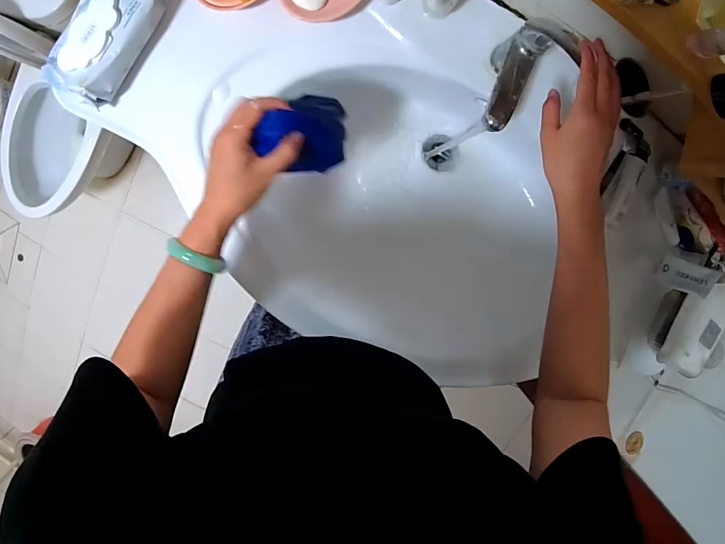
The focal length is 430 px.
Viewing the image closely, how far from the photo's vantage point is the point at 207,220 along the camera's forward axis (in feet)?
1.277

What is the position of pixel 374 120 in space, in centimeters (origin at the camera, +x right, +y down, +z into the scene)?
(2.4, -24.3, 66.1)

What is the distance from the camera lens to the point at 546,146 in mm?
385

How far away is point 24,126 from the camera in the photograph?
93.7cm

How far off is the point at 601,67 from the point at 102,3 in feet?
1.934

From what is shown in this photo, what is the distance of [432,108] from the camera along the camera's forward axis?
66.4 cm

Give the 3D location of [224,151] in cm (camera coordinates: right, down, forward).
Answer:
(-13.0, -11.4, 37.9)

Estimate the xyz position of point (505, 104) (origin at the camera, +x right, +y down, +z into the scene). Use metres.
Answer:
(0.173, -0.186, 0.448)

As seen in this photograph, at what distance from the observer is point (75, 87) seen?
41.2 centimetres

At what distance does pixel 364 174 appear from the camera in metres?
0.666

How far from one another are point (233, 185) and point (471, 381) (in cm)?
44.4

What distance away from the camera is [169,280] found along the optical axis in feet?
1.215

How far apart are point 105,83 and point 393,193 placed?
1.471 ft

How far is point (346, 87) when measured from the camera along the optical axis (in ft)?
2.123

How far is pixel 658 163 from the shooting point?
56.6cm
